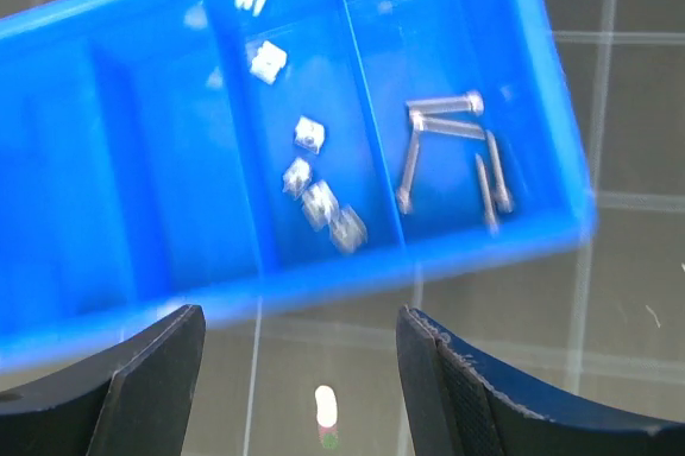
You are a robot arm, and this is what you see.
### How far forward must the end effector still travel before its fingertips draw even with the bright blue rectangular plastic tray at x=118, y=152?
16.7 centimeters

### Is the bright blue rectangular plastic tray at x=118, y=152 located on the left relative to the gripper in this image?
Yep

